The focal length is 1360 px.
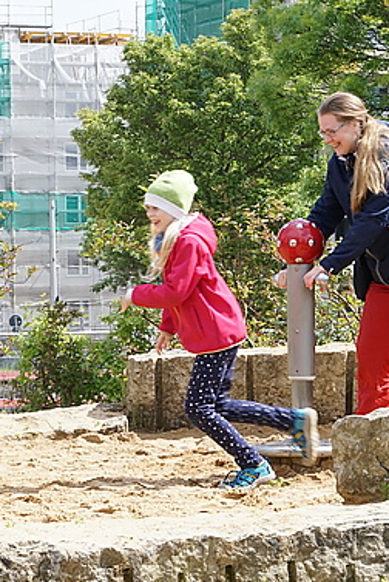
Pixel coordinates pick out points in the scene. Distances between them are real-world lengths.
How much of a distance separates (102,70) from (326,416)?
47.6 metres

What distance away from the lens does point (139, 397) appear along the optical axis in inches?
309

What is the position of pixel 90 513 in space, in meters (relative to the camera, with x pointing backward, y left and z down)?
(-5.10, 0.39, 0.83)

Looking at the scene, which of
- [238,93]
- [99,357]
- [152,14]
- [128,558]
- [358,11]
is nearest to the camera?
[128,558]

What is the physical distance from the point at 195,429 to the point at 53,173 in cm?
4465

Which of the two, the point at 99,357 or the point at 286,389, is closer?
the point at 286,389

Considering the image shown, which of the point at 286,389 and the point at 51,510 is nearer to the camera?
the point at 51,510

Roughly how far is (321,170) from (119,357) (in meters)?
20.2

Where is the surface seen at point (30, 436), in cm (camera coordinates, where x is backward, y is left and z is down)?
(-760, 91, 81)

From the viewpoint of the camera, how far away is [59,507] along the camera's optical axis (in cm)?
527

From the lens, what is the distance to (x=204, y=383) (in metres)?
5.82

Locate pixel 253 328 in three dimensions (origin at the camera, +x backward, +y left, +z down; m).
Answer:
(-10.11, -0.44, 0.27)

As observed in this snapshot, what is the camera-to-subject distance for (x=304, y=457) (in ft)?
20.1

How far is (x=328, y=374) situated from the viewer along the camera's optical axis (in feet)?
24.0

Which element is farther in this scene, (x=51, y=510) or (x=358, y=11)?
(x=358, y=11)

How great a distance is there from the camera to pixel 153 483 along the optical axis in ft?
19.6

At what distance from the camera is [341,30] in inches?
996

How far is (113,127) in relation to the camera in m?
34.9

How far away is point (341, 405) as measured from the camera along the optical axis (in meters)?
7.34

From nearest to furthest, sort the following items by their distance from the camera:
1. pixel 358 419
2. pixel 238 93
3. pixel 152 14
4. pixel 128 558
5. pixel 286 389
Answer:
1. pixel 128 558
2. pixel 358 419
3. pixel 286 389
4. pixel 238 93
5. pixel 152 14

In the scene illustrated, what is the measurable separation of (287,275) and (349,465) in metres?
1.35

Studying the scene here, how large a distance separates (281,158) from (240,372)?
26.8 meters

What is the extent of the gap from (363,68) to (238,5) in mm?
24404
